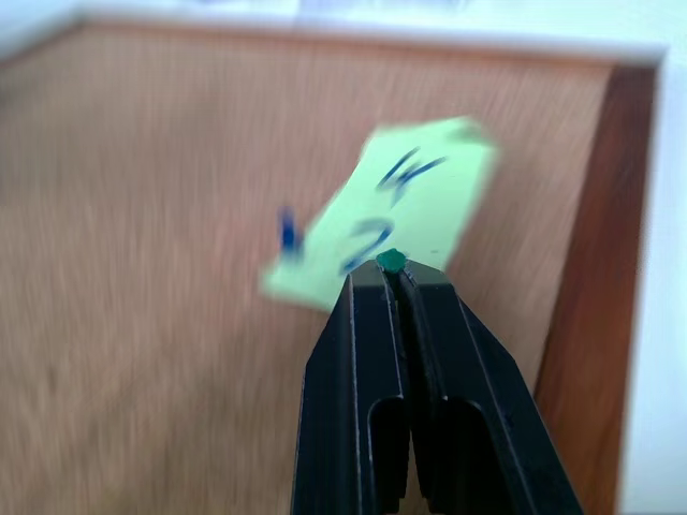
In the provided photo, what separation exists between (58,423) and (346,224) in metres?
0.097

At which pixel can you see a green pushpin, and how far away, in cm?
(391, 260), 10.3 cm

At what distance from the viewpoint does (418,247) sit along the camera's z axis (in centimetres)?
12.8

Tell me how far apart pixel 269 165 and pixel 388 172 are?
4.9 centimetres

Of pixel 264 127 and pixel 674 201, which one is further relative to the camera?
pixel 264 127

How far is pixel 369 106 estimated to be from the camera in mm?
188

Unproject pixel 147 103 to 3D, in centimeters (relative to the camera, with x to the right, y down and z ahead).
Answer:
(-9.9, -8.0, 21.8)

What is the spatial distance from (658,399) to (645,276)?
35 mm

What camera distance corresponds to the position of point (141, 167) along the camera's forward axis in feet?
0.594

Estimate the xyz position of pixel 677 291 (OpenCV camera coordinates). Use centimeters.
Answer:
(8.8, 0.9, 10.8)

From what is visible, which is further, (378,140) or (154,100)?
(154,100)

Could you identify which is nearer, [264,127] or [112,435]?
[112,435]

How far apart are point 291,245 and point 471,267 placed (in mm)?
57

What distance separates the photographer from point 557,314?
10.9 centimetres

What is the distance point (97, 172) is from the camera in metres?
0.182

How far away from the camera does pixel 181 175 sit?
0.175 metres

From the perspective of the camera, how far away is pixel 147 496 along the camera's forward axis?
9.3 centimetres

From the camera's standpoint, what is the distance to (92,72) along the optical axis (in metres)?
0.251

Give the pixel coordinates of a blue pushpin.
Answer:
[287, 230]
